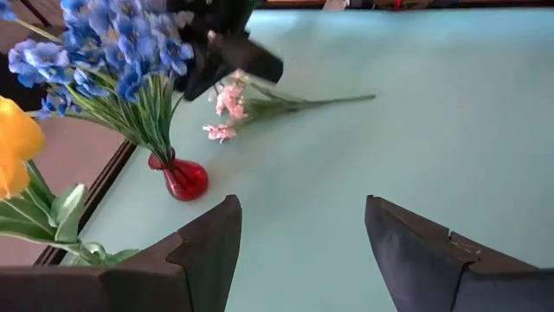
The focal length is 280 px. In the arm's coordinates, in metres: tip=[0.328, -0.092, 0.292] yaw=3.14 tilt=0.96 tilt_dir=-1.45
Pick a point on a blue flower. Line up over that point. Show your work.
Blue flower: at (176, 51)
Going straight down, the gripper lands at: (328, 304)
Offset right in the picture ≈ -0.115 m
Offset up in the picture ≈ 0.183 m
Picture right, in the arm's axes = (cos(yaw), sin(yaw)) = (cos(3.14), sin(3.14)) = (-1.000, 0.002)
Picture up, in the arm's axes = (-sin(yaw), cos(yaw)) = (-0.002, -1.000)
Move = offset right × picture right + offset up × picture up = -0.115 × (-1.000, 0.002) + 0.183 × (-0.002, -1.000) = (0.115, -0.183) m
Target = tip + move = (0.328, -0.092) + (0.115, -0.183) = (0.443, -0.275) m
Length of the move = √(0.115² + (-0.183)²) = 0.216 m
Lined up before the move (within 0.02 m)? 0.216 ≥ 0.02, so no
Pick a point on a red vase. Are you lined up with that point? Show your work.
Red vase: at (185, 174)
Going straight down, the gripper lands at: (328, 304)
Offset right in the picture ≈ -0.204 m
Offset up in the picture ≈ 0.182 m
Picture right, in the arm's axes = (cos(yaw), sin(yaw)) = (cos(3.14), sin(3.14)) = (-1.000, 0.002)
Picture up, in the arm's axes = (-sin(yaw), cos(yaw)) = (-0.002, -1.000)
Move = offset right × picture right + offset up × picture up = -0.204 × (-1.000, 0.002) + 0.182 × (-0.002, -1.000) = (0.204, -0.182) m
Target = tip + move = (0.328, -0.092) + (0.204, -0.182) = (0.532, -0.274) m
Length of the move = √(0.204² + (-0.182)²) = 0.273 m
Lined up (within 0.02 m)? 0.273 ≥ 0.02, so no
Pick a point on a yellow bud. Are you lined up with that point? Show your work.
Yellow bud: at (22, 135)
Going straight down, the gripper lands at: (328, 304)
Offset right in the picture ≈ -0.185 m
Offset up in the picture ≈ 0.070 m
Picture right, in the arm's axes = (cos(yaw), sin(yaw)) = (cos(3.14), sin(3.14)) = (-1.000, 0.002)
Picture up, in the arm's axes = (-sin(yaw), cos(yaw)) = (-0.002, -1.000)
Move = offset right × picture right + offset up × picture up = -0.185 × (-1.000, 0.002) + 0.070 × (-0.002, -1.000) = (0.185, -0.070) m
Target = tip + move = (0.328, -0.092) + (0.185, -0.070) = (0.513, -0.162) m
Length of the move = √(0.185² + (-0.070)²) = 0.198 m
Lined up (within 0.02 m)? 0.198 ≥ 0.02, so no
